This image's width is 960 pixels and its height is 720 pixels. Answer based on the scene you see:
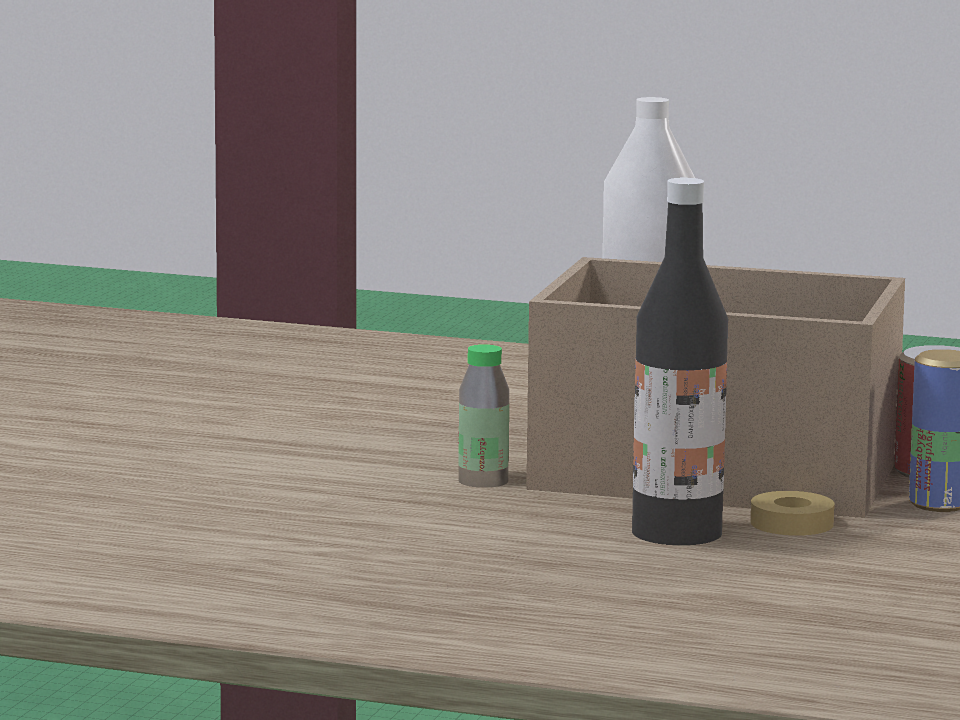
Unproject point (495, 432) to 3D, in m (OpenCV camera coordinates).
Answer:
(0.014, 0.064, 2.835)

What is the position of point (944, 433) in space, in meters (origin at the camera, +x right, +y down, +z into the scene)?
(0.399, 0.063, 2.763)

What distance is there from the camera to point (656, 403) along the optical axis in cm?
265.7

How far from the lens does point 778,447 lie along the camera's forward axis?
2769mm

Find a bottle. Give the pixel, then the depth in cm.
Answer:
[484,420], 283.0 cm

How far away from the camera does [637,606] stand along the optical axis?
251.7 centimetres

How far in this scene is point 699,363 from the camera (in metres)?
2.644

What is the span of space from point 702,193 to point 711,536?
0.946 feet

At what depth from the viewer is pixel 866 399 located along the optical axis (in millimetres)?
2739

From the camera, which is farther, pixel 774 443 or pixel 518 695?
pixel 774 443

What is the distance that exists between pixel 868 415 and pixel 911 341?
15.410ft

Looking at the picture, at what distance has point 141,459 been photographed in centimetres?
292.4

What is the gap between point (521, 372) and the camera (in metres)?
3.261

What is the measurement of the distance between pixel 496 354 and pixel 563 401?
73 mm

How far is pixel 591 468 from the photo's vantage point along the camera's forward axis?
2819 mm

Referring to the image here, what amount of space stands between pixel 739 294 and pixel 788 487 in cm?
24.2

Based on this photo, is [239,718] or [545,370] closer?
[545,370]

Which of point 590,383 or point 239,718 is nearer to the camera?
point 590,383
